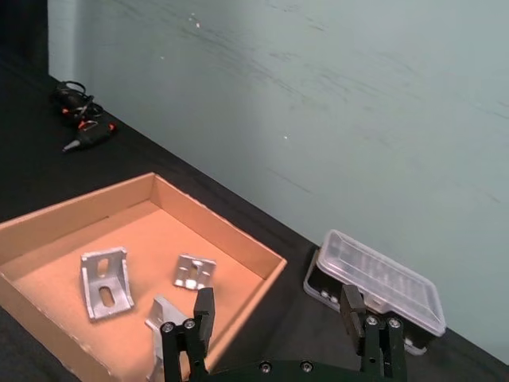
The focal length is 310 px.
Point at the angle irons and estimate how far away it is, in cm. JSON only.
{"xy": [106, 282], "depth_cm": 28.1}
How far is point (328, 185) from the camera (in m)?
0.719
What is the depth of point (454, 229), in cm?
62.2
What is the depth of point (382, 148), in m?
0.642
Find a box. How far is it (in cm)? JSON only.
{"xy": [223, 230], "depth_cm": 37.3}
